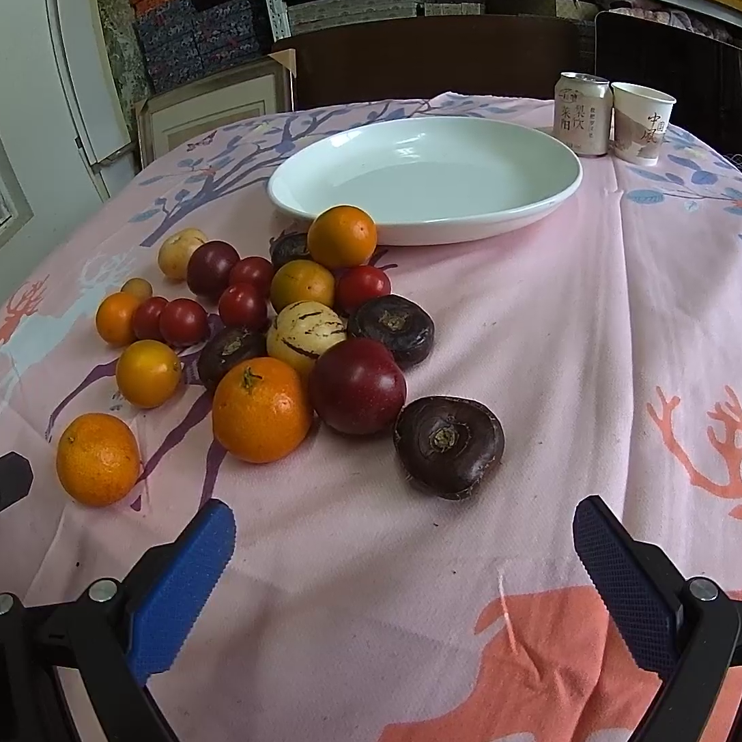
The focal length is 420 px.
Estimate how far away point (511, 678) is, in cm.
11.0
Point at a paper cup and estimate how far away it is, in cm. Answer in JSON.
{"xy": [644, 110], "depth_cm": 30.6}
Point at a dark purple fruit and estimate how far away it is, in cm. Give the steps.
Location: (446, 440)
Edge pixels: (403, 409), (487, 472)
Apparent span = √((487 - 403)² + (472 - 409)²) = 105 px
Real span ≈ 4.1 cm
Depth = focal length × real span / apparent span = 420 × 4.1 / 105 = 16.4 cm
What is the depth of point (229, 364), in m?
0.196
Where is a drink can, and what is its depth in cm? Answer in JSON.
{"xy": [583, 98], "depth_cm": 32.6}
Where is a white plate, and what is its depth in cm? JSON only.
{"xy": [443, 178], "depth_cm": 33.8}
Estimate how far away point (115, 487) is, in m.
0.156
